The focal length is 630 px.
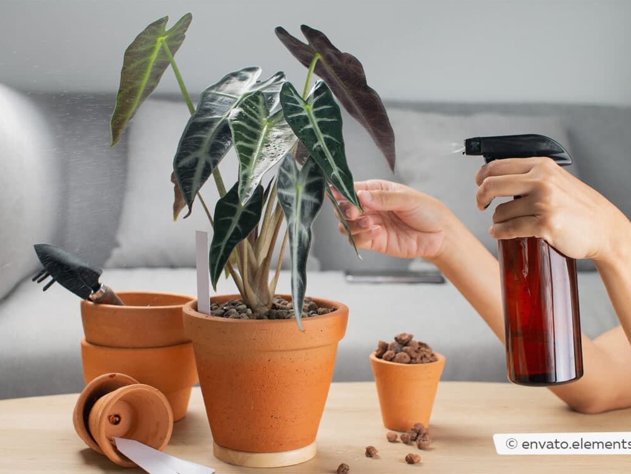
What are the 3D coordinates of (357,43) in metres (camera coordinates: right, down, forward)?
(0.09, -0.40, 1.31)

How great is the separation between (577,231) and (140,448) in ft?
1.53

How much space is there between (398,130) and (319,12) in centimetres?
33

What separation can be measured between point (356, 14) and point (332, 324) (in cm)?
89

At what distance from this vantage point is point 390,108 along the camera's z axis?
140 centimetres

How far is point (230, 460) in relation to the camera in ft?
2.00

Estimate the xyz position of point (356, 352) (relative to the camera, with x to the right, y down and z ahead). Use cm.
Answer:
(9, 24, 134)

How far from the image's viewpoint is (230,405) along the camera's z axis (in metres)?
0.60

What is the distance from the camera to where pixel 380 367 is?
2.29ft

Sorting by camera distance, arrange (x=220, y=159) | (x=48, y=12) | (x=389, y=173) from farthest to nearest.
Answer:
(x=389, y=173) > (x=48, y=12) > (x=220, y=159)

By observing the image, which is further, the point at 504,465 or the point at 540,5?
the point at 540,5

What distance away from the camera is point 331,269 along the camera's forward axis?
4.62 ft

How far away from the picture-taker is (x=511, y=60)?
147 centimetres

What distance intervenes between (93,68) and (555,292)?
0.94 metres

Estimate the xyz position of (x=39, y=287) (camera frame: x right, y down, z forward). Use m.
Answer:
(-0.56, 0.10, 1.26)

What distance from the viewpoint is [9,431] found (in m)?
0.69

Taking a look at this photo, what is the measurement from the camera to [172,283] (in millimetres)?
1218

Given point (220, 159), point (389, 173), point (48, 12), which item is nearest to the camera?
point (220, 159)

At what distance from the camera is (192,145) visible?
1.85ft

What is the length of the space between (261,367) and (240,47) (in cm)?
82

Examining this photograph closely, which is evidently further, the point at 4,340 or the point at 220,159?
the point at 4,340

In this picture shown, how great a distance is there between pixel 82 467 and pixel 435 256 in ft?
1.68

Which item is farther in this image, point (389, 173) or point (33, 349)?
point (389, 173)
